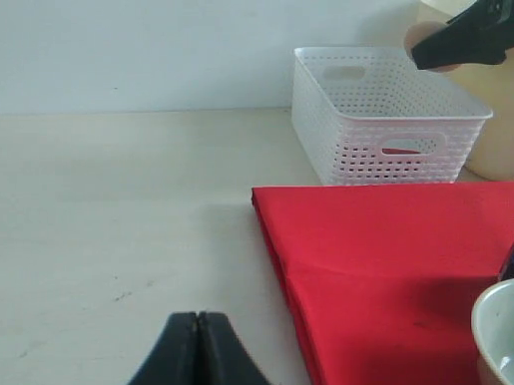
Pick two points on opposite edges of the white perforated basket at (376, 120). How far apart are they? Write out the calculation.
Real size ≈ 22.7 cm
Edges: (291, 115), (490, 115)
Size in pixels = 490 - 291 = 199 px
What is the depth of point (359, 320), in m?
0.345
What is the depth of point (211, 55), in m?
0.645
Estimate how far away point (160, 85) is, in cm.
66.1
